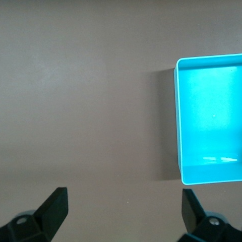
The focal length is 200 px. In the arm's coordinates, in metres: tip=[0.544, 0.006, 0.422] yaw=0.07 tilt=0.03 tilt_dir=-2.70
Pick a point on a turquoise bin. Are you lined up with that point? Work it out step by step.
Turquoise bin: pixel (178, 126)
Going straight down, the gripper lands at: (138, 123)
Error right in the image ~ 0.104 m
Error up in the image ~ 0.005 m
Image right, in the arm's axes = (cos(yaw), sin(yaw)) = (cos(0.07), sin(0.07)) = (0.998, 0.070)
Image up, in the arm's axes = (-sin(yaw), cos(yaw)) = (-0.070, 0.998)
Move = error right * image right + error up * image up = 0.104 * (0.998, 0.070) + 0.005 * (-0.070, 0.998) = (0.103, 0.012) m
Goal = tip + move = (0.544, 0.006) + (0.103, 0.012) = (0.647, 0.018) m
Distance to move = sqrt(0.103**2 + 0.012**2) = 0.104 m
Lined up (within 0.02 m)? 0.104 >= 0.02, so no
